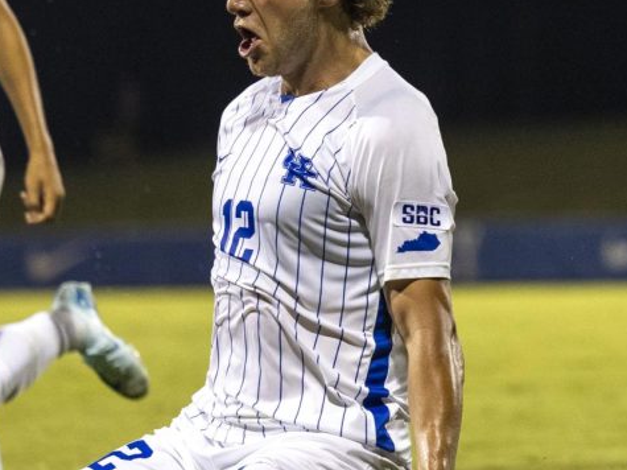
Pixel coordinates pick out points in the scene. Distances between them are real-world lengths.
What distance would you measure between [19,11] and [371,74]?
124ft

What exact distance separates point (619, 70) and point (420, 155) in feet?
154

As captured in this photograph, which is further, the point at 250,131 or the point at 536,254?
the point at 536,254

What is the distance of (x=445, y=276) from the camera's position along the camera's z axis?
7540 millimetres

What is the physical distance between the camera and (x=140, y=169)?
5371cm

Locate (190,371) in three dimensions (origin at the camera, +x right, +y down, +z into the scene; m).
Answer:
(-0.64, 0.71, 21.71)

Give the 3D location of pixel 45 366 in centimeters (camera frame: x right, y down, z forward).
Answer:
(-77, 38, 1196)

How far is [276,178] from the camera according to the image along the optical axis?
7809 mm

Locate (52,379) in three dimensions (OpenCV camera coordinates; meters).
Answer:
(-1.38, 0.76, 22.08)

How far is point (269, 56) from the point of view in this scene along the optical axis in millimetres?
7868

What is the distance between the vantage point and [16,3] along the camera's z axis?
148 ft

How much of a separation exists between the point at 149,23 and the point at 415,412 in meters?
44.0

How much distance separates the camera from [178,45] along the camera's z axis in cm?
5239

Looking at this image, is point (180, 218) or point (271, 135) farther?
point (180, 218)

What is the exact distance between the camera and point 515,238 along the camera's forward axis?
3930 cm

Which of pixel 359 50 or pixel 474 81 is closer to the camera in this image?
pixel 359 50

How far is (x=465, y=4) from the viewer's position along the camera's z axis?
177 feet

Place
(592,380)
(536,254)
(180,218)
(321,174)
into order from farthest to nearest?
(180,218) → (536,254) → (592,380) → (321,174)

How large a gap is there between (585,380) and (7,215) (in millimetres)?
29762

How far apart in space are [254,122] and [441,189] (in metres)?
0.70

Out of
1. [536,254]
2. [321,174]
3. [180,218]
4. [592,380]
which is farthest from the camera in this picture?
[180,218]

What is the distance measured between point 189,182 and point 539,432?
122 ft

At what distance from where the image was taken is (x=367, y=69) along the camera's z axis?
7.92 meters
